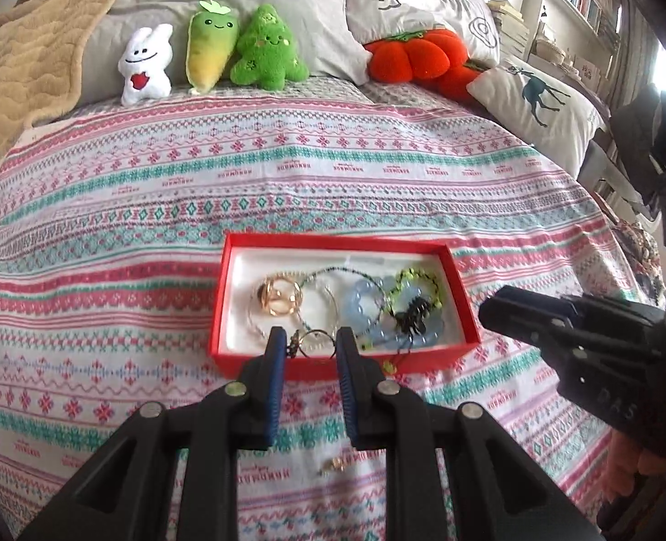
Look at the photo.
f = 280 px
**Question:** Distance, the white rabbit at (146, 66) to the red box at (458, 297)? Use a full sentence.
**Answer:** The Euclidean distance from the white rabbit at (146, 66) to the red box at (458, 297) measures 63.2 cm.

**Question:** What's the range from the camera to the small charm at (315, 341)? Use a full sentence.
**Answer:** From the viewpoint of this photo, the small charm at (315, 341) is 17.8 cm away.

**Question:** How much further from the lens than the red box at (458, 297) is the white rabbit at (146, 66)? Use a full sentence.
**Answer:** Measured from the camera, the white rabbit at (146, 66) sits behind the red box at (458, 297) by 13.8 cm.

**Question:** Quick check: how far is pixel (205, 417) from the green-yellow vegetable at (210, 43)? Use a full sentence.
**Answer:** The direct distance between pixel (205, 417) and the green-yellow vegetable at (210, 43) works out to 60.5 cm.

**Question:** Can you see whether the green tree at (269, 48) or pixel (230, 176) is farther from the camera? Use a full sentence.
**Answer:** Between the green tree at (269, 48) and pixel (230, 176), the one lying at greater depth is the green tree at (269, 48).

